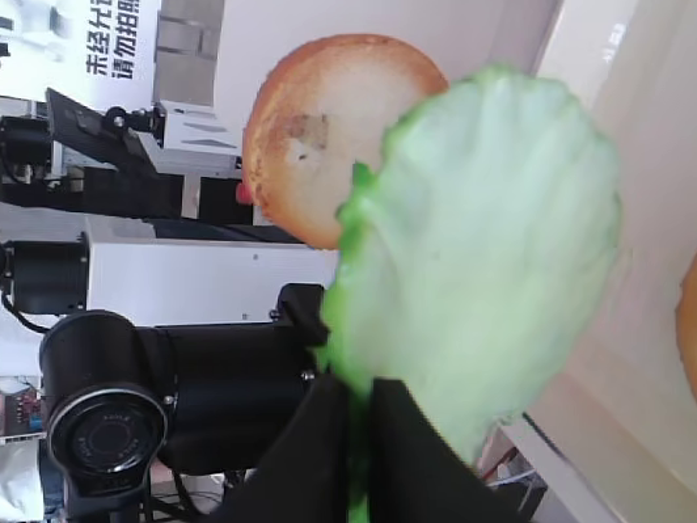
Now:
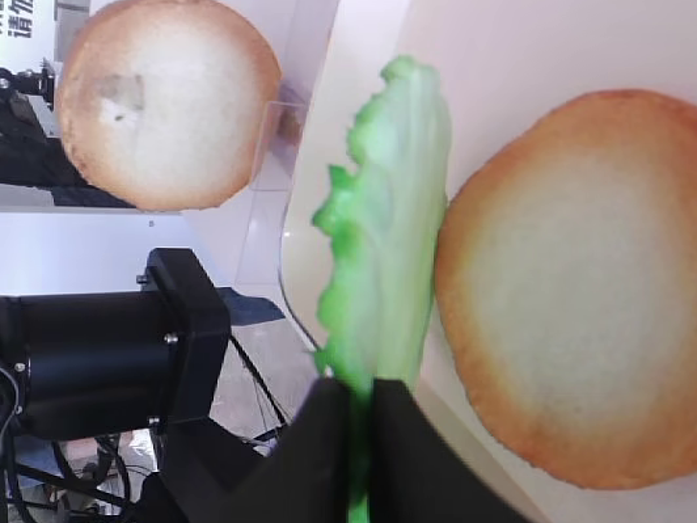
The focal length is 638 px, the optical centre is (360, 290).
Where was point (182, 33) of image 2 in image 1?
[369, 72]
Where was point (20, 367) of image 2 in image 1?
[168, 400]
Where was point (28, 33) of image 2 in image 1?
[129, 74]
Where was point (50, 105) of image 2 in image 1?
[160, 142]
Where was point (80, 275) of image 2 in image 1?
[187, 305]
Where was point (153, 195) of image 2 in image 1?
[324, 233]
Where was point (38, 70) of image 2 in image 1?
[150, 108]
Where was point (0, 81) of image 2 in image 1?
[116, 120]
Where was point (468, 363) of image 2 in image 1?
out of view
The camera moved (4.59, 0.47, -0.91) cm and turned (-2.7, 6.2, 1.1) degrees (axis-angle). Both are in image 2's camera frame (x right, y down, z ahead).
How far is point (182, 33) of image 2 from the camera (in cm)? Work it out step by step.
Same point in image 1: (369, 72)
Lens distortion: small
Corrected for the turn = (369, 72) rotated by (2.7, -6.2, -1.1) degrees = (295, 37)
Shift in x = 295 − 182 = 113 px
Pixels from centre = 295 − 360 = -65 px
Depth = (focal length × move right − pixels from centre × move ahead) / shift = (638 × 4.59 − (-65) × (-0.91)) / 113 = (2928.42 − 59.15) / 113 = 2869.27 / 113 = 25.4 cm
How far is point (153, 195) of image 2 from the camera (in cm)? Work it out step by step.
Same point in image 1: (324, 233)
Lens distortion: small
Corrected for the turn = (324, 233) rotated by (2.7, -6.2, -1.1) degrees = (252, 203)
Shift in x = 252 − 153 = 99 px
Pixels from centre = 252 − 360 = -108 px
Depth = (focal length × move right − pixels from centre × move ahead) / shift = (638 × 4.59 − (-108) × (-0.91)) / 99 = (2928.42 − 98.28) / 99 = 2830.14 / 99 = 28.6 cm
